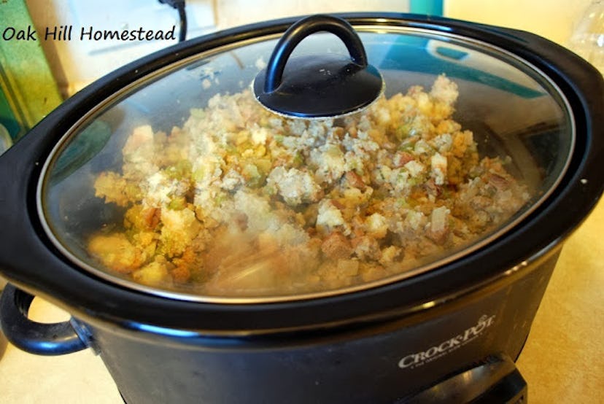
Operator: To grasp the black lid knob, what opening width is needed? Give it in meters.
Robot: 0.068
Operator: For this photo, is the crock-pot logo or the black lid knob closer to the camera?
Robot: crock-pot logo
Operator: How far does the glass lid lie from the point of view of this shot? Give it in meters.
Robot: 0.435
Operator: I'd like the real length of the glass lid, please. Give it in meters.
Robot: 0.298
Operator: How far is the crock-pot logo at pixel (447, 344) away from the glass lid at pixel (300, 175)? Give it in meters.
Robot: 0.122
